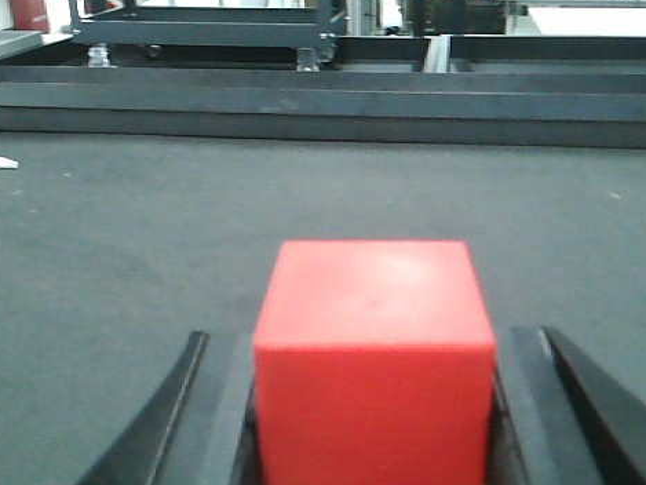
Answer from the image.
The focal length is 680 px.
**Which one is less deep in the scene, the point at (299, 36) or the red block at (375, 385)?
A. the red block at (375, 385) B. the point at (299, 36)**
A

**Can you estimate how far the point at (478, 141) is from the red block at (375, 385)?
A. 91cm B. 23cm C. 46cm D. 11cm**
A

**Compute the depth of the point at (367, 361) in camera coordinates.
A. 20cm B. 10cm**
B

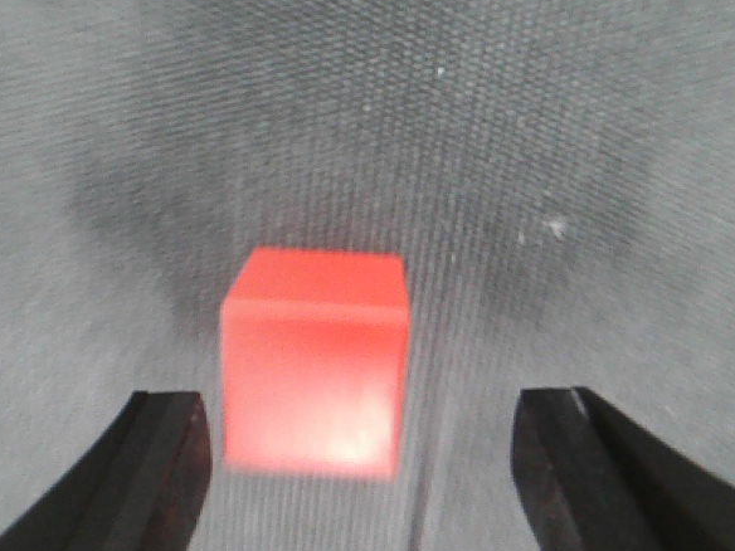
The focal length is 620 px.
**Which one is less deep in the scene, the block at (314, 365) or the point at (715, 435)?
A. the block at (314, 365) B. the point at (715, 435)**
A

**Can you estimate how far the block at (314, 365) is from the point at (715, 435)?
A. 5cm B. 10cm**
B

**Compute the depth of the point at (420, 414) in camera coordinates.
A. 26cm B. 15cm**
B

